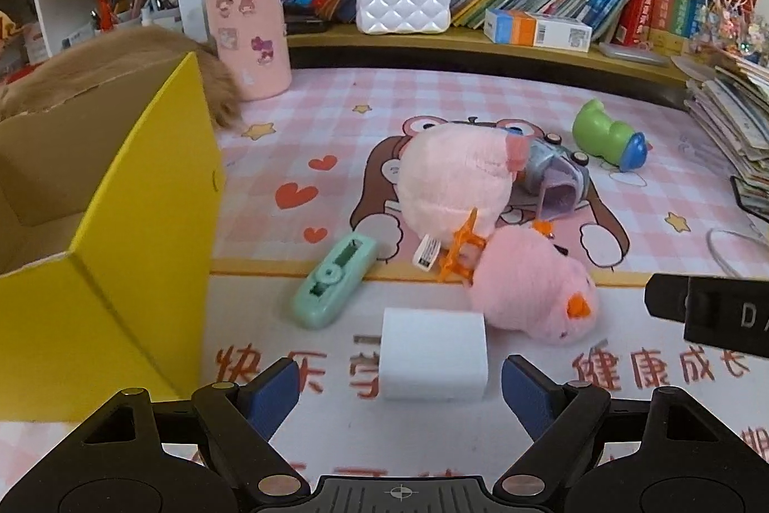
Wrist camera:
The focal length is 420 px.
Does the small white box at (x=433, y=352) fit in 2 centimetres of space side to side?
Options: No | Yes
No
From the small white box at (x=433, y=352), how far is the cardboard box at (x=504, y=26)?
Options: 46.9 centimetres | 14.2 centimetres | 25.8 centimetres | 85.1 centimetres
46.9 centimetres
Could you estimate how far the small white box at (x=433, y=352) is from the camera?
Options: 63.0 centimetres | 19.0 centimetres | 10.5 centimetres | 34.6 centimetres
19.0 centimetres
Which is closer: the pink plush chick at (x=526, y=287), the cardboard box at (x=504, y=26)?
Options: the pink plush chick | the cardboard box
the pink plush chick
